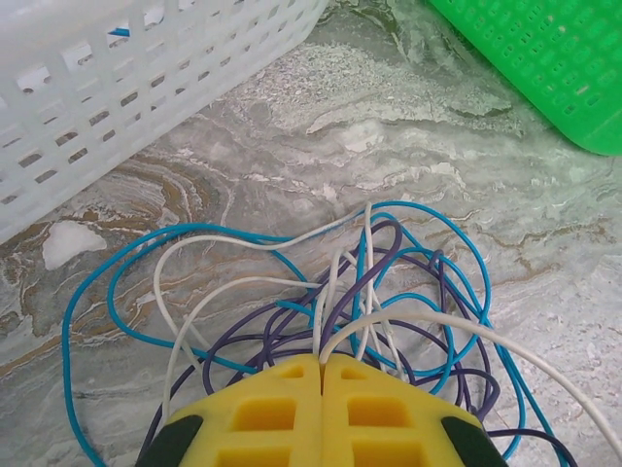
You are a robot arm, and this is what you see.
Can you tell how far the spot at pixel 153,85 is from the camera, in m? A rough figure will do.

0.12 metres

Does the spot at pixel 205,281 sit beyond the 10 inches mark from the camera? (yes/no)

No

